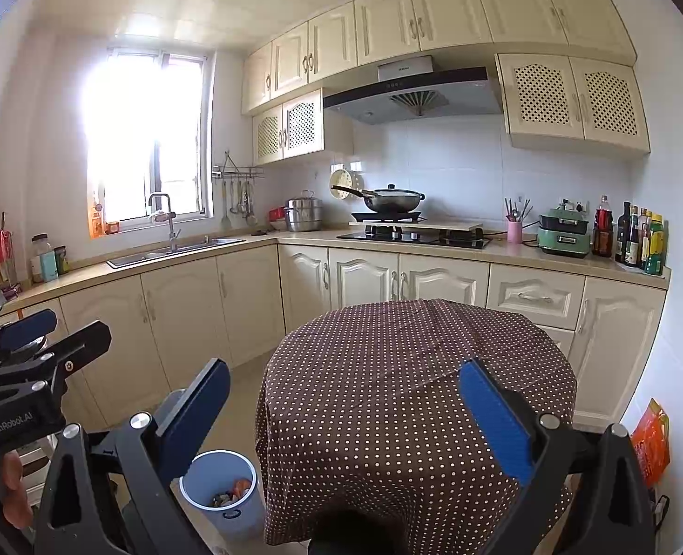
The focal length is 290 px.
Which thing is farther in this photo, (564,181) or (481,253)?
(564,181)

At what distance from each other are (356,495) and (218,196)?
208.2 cm

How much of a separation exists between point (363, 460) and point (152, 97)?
235.2 cm

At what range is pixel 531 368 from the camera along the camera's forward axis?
40.0cm

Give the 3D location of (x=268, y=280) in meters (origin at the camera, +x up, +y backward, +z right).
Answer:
(-0.018, -1.714, -0.440)

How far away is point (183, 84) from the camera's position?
5.296ft

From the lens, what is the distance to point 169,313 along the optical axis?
1214 millimetres

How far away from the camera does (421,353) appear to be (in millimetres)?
499

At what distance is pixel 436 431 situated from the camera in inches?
11.95

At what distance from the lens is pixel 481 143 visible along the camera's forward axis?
4.492 feet

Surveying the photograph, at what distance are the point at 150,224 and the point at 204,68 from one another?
1.353 m

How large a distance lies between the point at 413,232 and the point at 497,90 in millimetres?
856

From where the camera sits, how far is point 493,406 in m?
0.084

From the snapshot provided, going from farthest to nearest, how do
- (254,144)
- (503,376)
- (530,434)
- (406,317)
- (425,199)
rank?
(254,144) > (425,199) > (406,317) > (503,376) > (530,434)

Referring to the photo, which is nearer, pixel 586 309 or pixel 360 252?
pixel 586 309

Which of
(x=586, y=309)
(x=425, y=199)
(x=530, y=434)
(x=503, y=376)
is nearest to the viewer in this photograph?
(x=530, y=434)

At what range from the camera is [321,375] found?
0.450 metres

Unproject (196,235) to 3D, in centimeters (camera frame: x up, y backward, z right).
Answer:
(29.7, -182.9, -101.9)

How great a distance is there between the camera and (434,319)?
63.2 centimetres

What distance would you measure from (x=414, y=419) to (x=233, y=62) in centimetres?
258.6

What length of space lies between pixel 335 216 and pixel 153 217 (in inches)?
50.37

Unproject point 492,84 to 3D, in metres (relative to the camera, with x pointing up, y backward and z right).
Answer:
(0.865, -0.944, 0.675)
